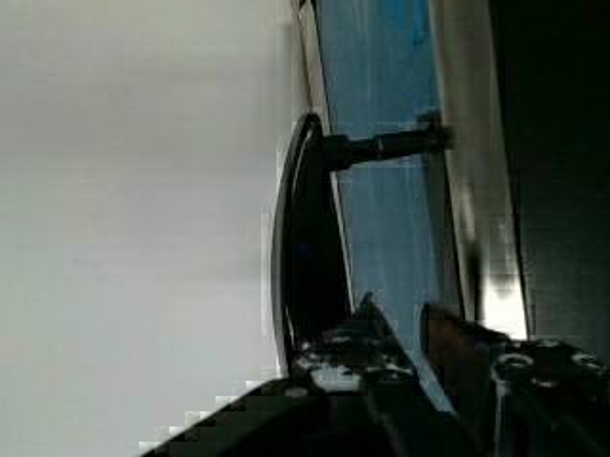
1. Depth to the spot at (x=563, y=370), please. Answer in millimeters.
It's about 120 millimetres away.
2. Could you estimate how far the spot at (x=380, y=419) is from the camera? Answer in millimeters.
It's about 87 millimetres away.
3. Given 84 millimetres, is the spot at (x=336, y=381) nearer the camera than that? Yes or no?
No.
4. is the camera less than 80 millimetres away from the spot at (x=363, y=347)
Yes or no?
No.
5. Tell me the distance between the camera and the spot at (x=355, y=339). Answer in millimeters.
141 millimetres from the camera.
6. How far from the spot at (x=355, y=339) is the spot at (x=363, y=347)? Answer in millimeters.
roughly 7 millimetres
